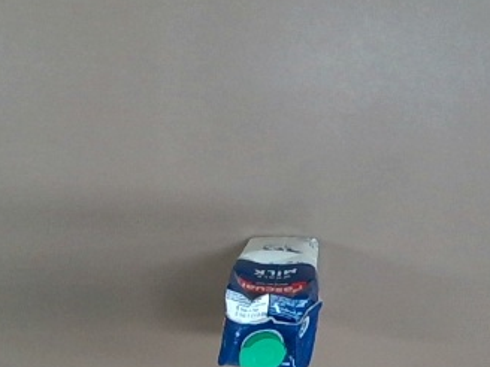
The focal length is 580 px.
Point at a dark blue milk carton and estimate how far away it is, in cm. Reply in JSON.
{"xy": [274, 303], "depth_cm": 42.7}
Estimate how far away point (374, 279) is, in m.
0.631
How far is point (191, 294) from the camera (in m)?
0.635
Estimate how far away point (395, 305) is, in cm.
63.6
